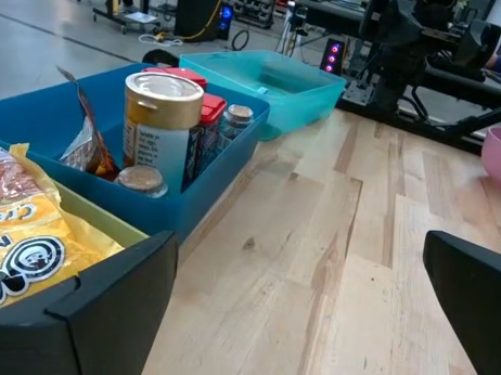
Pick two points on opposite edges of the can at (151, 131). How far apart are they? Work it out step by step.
Actual size ≈ 5.5 cm
Opposite edges: (125, 129), (197, 137)
Size in pixels = sqrt((197 - 125)^2 + (137 - 129)^2) = 72 px
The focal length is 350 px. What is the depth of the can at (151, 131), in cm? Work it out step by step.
Depth = focal length * actual size / size in pixels = 350 * 5.5 / 72 = 26.7 cm
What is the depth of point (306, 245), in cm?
32.6
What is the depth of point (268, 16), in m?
5.393
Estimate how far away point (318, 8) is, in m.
1.146
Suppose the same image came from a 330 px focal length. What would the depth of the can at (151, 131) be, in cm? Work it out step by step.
Depth = focal length * actual size / size in pixels = 330 * 5.5 / 72 = 25.2 cm
